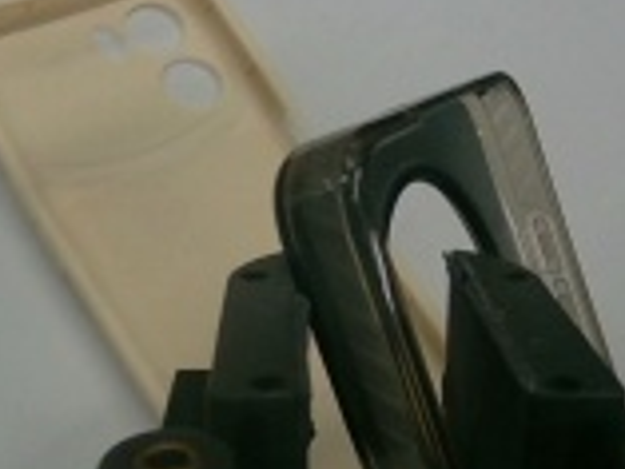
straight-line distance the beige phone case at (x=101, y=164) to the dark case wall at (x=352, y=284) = 15.3 centimeters
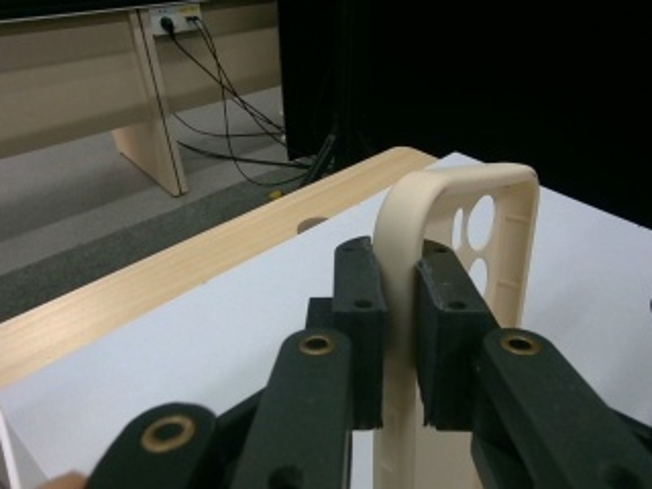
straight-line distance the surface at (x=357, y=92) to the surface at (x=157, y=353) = 124.0 centimeters
